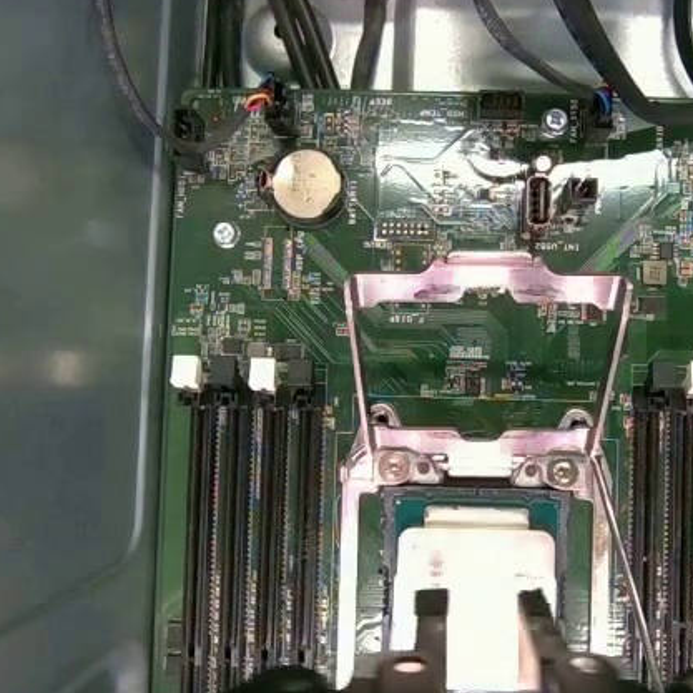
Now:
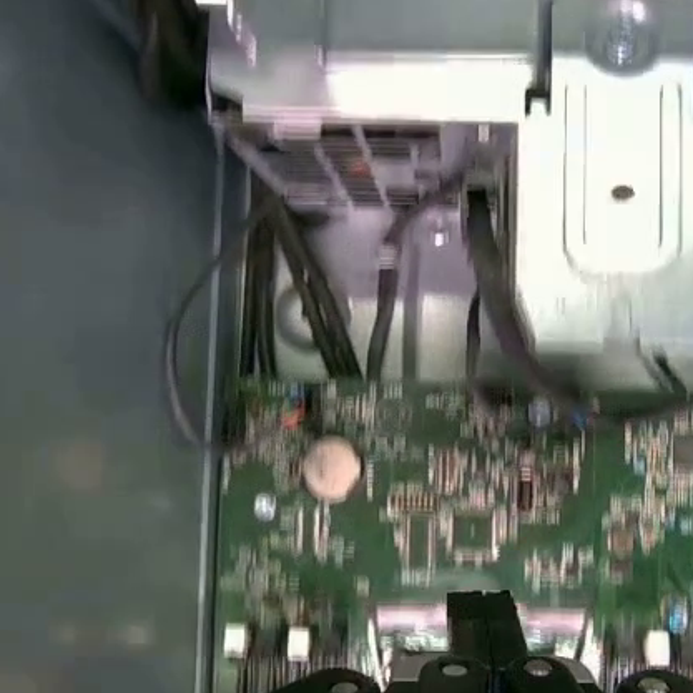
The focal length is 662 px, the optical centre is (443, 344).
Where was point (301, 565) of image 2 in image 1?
[269, 304]
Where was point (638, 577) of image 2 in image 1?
[674, 313]
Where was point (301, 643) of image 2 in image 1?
[266, 374]
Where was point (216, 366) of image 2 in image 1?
[170, 70]
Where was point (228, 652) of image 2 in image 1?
[179, 389]
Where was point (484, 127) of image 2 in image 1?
out of view
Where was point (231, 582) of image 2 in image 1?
[185, 325]
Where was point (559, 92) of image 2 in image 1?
out of view
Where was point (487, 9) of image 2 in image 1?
out of view
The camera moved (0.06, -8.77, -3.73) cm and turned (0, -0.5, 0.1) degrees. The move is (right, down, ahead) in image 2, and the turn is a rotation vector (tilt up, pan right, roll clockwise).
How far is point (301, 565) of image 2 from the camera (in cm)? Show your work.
In image 1: (269, 304)
Lens distortion: small
Corrected for the turn = (269, 304) rotated by (0, 0.5, -0.1) degrees = (275, 304)
Parallax in y = 304 − 565 = -261 px
Pixels from centre = 304 − 344 = -40 px
Depth = (focal length × move down − pixels from centre × move ahead) ÷ parallax = (662 × (-8.77) − (-40) × (-3.73)) ÷ (-261) = (-5805.74 − 149.2) ÷ (-261) = -5954.94 ÷ (-261) = 22.8 cm
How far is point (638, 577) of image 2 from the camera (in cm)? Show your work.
In image 1: (674, 313)
Lens distortion: small
Corrected for the turn = (674, 313) rotated by (0, 0.5, -0.1) degrees = (680, 312)
Parallax in y = 312 − 577 = -265 px
Pixels from centre = 312 − 344 = -32 px
Depth = (focal length × move down − pixels from centre × move ahead) ÷ parallax = (662 × (-8.77) − (-32) × (-3.73)) ÷ (-265) = (-5805.74 − 119.36) ÷ (-265) = -5925.1 ÷ (-265) = 22.4 cm
